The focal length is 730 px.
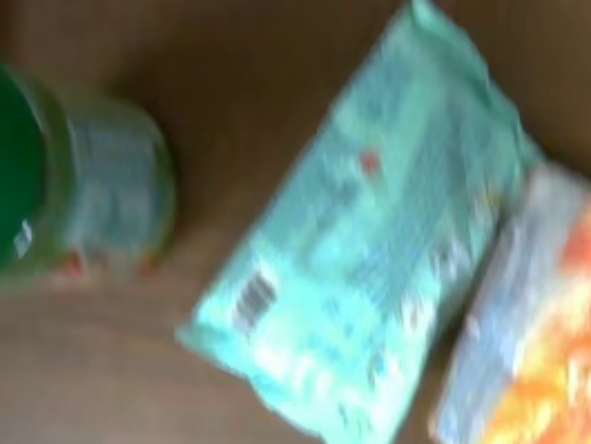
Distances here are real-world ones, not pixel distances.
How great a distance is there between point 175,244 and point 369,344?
9.8 cm

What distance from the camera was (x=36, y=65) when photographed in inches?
12.02

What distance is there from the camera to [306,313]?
0.210m

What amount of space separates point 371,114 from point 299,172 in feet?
0.096

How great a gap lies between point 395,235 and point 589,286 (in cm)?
5.8

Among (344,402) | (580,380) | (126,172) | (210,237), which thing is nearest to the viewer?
(580,380)

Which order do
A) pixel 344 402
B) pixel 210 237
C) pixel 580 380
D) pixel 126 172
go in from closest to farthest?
pixel 580 380 < pixel 344 402 < pixel 126 172 < pixel 210 237

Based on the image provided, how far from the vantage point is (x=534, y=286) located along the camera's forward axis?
16.1 centimetres

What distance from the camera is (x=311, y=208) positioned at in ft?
0.703

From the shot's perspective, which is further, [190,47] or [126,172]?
[190,47]

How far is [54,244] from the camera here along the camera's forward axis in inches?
8.89

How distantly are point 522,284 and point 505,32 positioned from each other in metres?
0.093

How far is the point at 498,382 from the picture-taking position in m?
0.165

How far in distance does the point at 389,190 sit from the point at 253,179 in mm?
70

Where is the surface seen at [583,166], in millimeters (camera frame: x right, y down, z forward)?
(85, -17, 204)

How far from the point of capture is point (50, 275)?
0.237 meters

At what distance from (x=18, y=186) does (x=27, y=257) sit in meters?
0.023

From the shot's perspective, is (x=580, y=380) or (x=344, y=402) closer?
(x=580, y=380)

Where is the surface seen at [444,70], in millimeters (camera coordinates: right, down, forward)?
(40, -41, 191)

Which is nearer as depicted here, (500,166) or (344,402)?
(500,166)

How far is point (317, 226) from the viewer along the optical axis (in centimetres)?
21.2

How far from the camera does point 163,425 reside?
26.8 cm

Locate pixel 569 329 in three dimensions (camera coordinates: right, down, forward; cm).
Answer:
(6.3, 2.5, 15.8)
